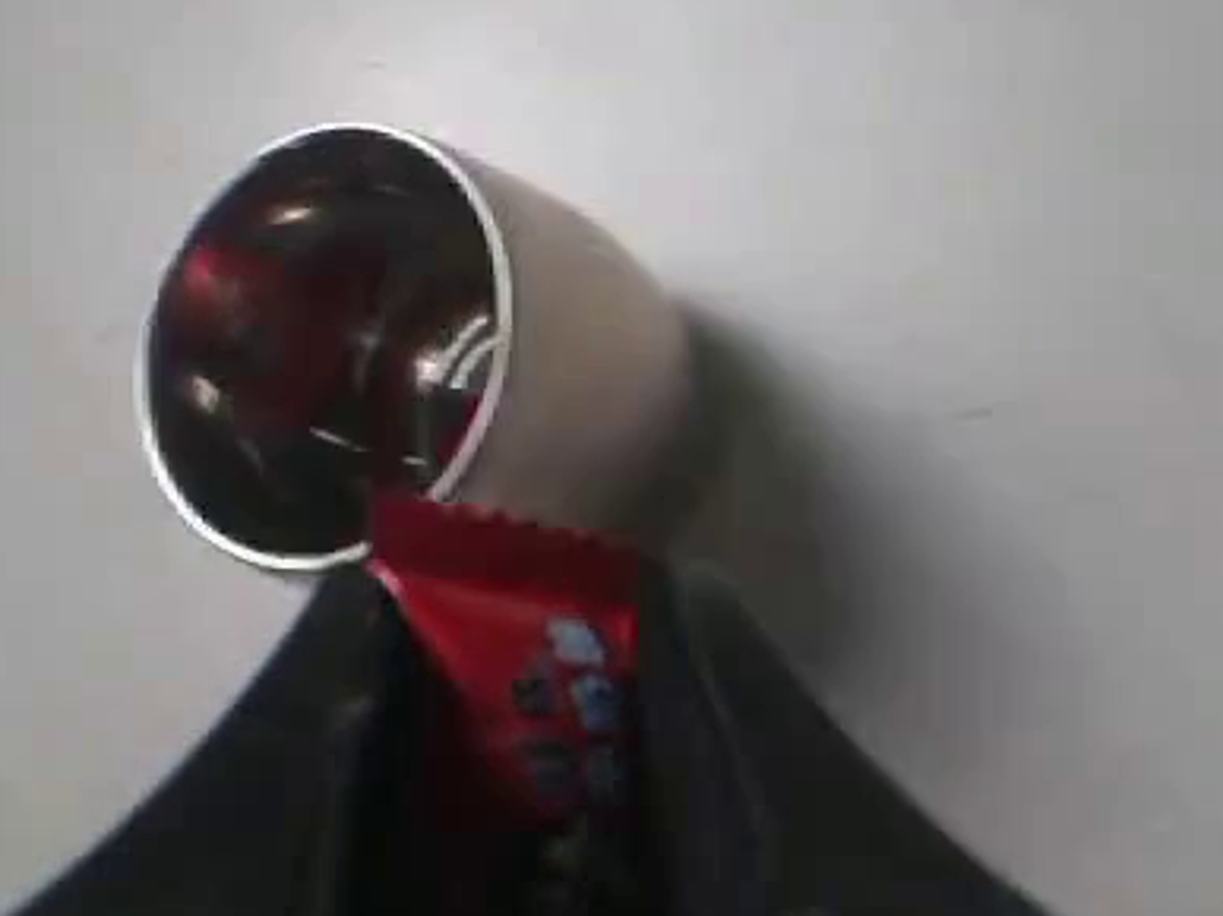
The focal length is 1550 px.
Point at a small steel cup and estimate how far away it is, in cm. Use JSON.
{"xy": [380, 317], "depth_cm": 27.0}
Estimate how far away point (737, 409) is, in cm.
27.5
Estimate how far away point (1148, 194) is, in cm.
25.1
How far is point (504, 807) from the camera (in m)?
0.099
